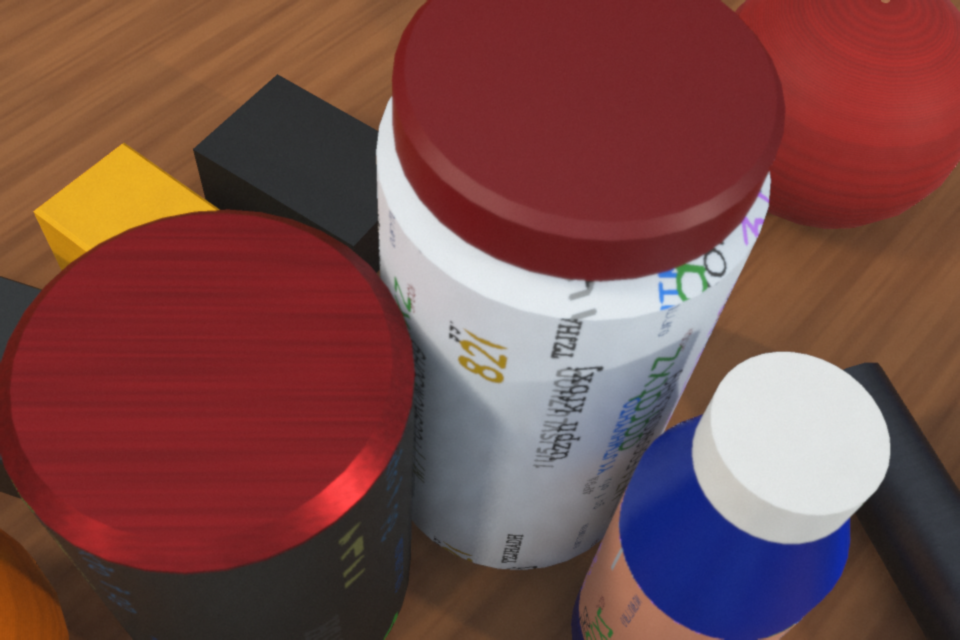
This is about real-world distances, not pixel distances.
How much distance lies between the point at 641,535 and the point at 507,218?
0.075 m

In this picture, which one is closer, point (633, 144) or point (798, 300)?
point (633, 144)

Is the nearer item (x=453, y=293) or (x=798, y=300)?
(x=453, y=293)

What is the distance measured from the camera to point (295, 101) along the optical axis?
33.3 centimetres

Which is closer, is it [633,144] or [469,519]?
[633,144]

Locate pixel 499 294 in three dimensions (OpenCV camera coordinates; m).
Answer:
(0.003, -0.004, 0.172)

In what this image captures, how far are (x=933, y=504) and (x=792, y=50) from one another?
13.0 centimetres

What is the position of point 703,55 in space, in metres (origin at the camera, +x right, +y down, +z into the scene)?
(0.038, -0.045, 0.177)

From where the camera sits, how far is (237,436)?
17.8 cm

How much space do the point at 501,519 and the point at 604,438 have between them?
0.151ft

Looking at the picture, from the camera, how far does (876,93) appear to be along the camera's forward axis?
291 millimetres

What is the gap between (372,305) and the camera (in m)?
0.194

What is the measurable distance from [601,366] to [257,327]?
2.45 inches

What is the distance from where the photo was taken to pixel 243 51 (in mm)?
378

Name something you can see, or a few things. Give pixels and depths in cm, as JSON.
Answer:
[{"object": "bottle", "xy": [739, 509], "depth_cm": 17.4}, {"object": "block", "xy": [296, 165], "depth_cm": 31.9}]

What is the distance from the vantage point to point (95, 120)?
0.357 m

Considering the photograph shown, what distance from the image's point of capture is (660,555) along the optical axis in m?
0.196

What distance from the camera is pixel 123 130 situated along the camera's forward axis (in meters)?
0.355
